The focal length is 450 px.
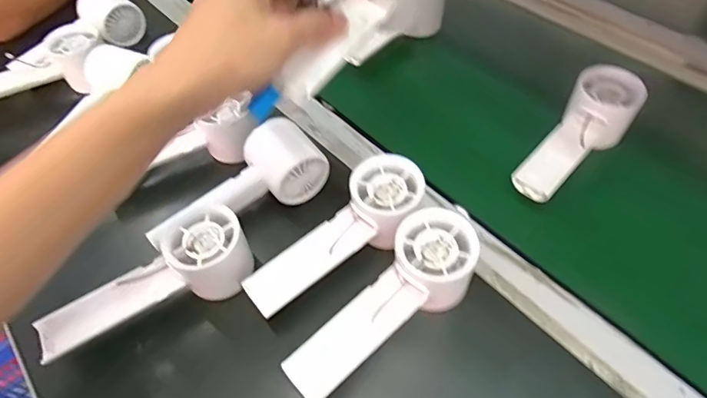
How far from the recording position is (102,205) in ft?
0.863

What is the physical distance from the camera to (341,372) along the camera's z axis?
0.297 meters

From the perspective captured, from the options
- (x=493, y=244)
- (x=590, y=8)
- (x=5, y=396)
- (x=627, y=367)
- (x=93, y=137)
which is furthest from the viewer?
(x=5, y=396)

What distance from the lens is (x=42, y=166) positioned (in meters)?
0.232

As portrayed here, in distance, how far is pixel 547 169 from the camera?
0.394 meters

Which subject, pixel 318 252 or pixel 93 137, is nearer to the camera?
pixel 93 137

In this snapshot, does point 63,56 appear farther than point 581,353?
Yes

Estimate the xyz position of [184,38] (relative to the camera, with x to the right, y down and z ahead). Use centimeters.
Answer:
(-8.8, -8.4, 23.8)

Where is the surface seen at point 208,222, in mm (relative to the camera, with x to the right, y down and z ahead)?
(-111, 18, 350)

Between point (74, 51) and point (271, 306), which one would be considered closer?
point (271, 306)

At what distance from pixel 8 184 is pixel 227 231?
0.141 meters

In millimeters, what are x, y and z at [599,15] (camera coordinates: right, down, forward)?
(316, -235, 584)

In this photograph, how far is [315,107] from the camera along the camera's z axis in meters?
0.483

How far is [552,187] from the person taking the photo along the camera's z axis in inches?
15.12

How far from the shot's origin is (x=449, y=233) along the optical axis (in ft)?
1.093

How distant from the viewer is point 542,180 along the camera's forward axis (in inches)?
15.26

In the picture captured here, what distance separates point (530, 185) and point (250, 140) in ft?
0.802

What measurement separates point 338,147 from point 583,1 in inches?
15.77

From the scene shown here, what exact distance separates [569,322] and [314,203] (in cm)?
22.9

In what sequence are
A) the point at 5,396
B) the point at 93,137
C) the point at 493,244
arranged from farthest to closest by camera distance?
1. the point at 5,396
2. the point at 493,244
3. the point at 93,137

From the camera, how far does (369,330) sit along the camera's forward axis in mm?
314

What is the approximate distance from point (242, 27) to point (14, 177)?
0.139 metres

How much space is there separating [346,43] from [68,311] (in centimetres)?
27.8
